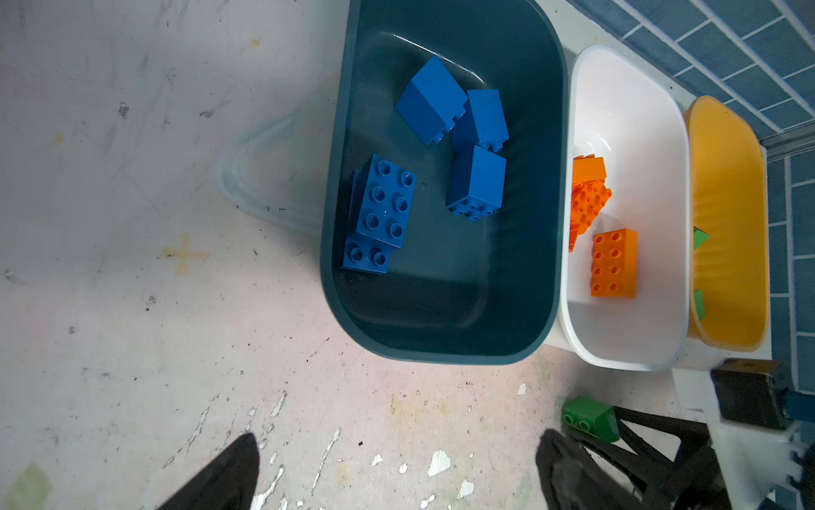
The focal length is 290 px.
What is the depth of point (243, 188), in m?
0.19
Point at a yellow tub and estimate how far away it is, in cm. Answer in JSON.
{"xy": [728, 174], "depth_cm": 34.8}
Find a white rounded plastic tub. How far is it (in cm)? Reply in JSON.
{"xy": [626, 124], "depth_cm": 29.5}
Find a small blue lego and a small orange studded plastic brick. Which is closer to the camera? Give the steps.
Small blue lego: pixel (434, 98), depth ≈ 20.8 cm
Small orange studded plastic brick: pixel (615, 245), depth ≈ 29.1 cm
Depths: 20.8 < 29.1
Closer: small blue lego
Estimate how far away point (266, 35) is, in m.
0.20
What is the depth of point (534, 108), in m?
0.23
